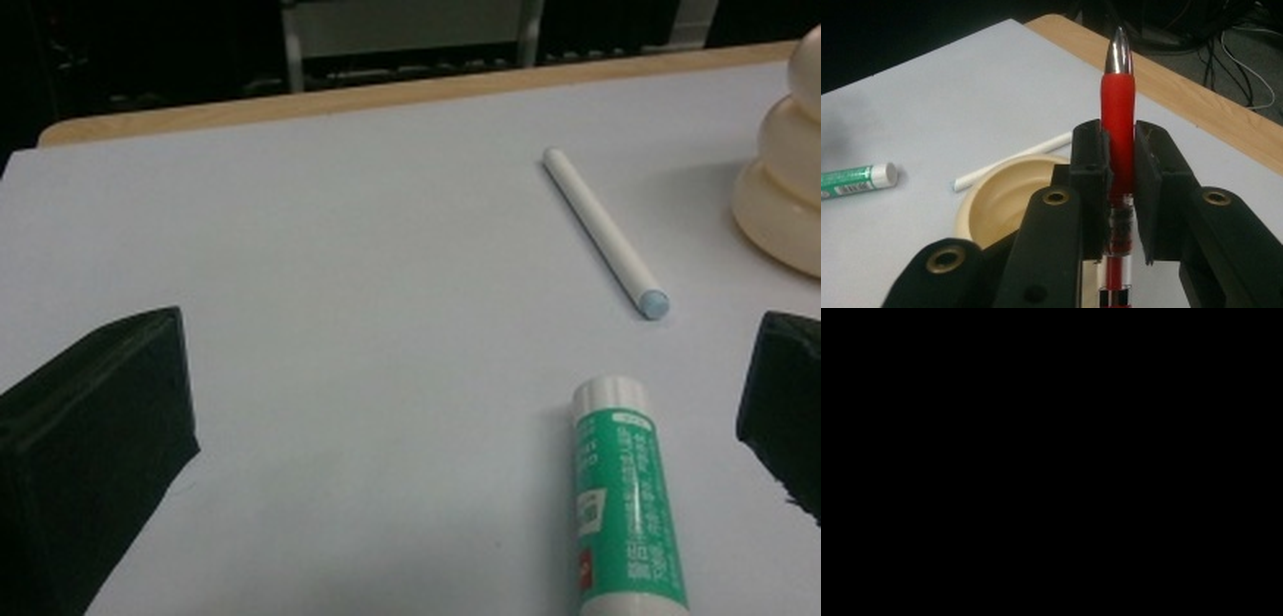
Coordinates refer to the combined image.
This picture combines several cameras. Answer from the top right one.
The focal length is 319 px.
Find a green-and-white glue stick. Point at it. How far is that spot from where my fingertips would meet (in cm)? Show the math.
Where the fingertips would meet: pixel (1110, 156), depth ≈ 11.2 cm
Green-and-white glue stick: pixel (839, 179), depth ≈ 30.9 cm
Ahead = object depth - fingertip depth = 30.9 - 11.2 = 19.7 cm
Right of the fingertips ≈ -25.0 cm
Down from the fingertips ≈ 3.8 cm
Distance = √(ahead² + right² + down²) = √(19.7² + (-25.0)² + 3.8²) = 32.1 cm
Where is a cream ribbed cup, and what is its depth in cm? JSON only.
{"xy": [1003, 198], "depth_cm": 24.1}
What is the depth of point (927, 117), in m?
0.405
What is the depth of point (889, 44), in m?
0.598
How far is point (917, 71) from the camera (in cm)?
47.9
